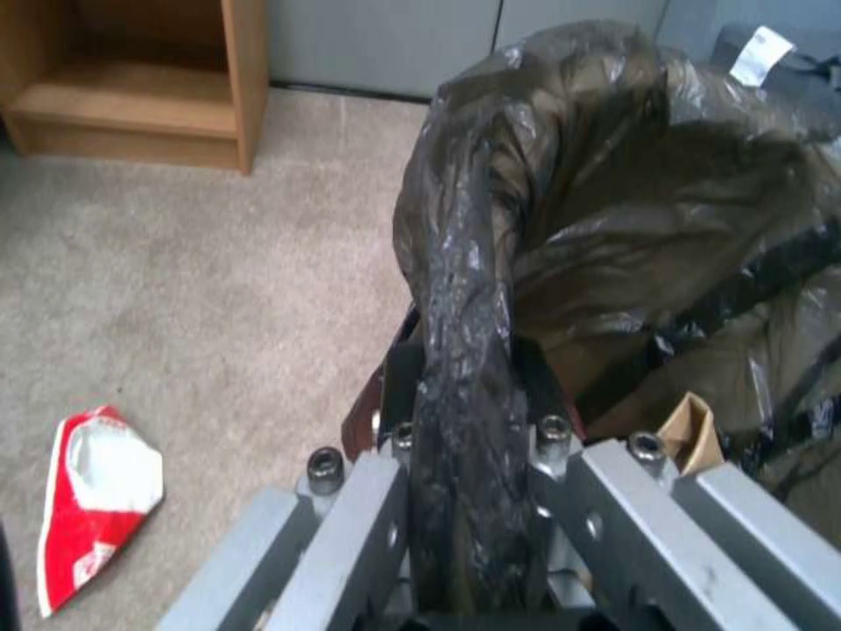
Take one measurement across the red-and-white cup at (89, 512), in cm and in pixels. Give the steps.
Actual size ≈ 11.0 cm
Opposite edges: (45, 507), (144, 520)
Apparent size = √((144 − 45)² + (520 − 507)²) = 100 px
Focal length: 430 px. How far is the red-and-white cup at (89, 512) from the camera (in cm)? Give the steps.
Distance from the camera = focal length × actual size / apparent size = 430 × 11.0 / 100 = 47.3 cm
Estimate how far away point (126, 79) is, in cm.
90.3
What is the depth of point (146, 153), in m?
0.87
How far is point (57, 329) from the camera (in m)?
0.62
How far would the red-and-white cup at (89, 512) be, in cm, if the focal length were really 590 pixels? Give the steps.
Distance from the camera = focal length × actual size / apparent size = 590 × 11.0 / 100 = 64.9 cm
